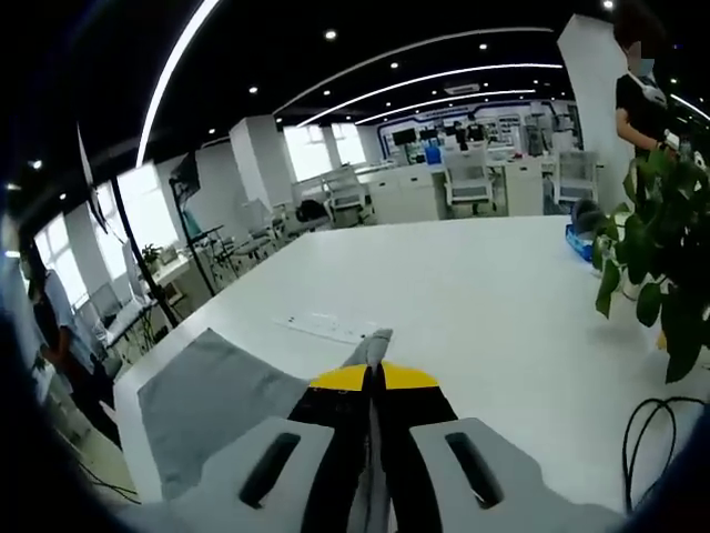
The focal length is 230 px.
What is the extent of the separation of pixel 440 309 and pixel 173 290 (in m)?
4.502

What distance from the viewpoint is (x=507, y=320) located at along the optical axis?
0.342 meters

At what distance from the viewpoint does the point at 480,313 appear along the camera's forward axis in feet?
1.249

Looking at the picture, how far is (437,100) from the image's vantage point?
5200 mm

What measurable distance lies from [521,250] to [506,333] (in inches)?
11.93

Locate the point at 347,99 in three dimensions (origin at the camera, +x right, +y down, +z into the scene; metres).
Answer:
(-0.468, -3.801, 4.640)

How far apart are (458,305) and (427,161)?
3.183 m

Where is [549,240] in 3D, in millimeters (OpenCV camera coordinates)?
(510, -52, 509)

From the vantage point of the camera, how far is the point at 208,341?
0.498 m

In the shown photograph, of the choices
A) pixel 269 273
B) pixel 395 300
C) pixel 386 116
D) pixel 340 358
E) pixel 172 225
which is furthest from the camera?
pixel 386 116

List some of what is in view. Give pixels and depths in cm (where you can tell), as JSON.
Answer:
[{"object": "potted plant", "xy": [655, 267]}, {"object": "white power strip", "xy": [322, 324], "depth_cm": 47.9}, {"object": "grey towel", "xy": [216, 405], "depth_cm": 30.2}, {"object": "table", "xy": [488, 300], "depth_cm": 40.3}]

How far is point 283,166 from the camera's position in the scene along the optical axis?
4.299 meters

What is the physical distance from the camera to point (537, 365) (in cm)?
24.2

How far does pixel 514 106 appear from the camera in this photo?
441.0 centimetres

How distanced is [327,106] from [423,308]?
5950 mm

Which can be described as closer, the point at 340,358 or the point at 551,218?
the point at 340,358

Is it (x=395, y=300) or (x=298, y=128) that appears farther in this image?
(x=298, y=128)

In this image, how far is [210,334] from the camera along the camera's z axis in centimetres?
52.5
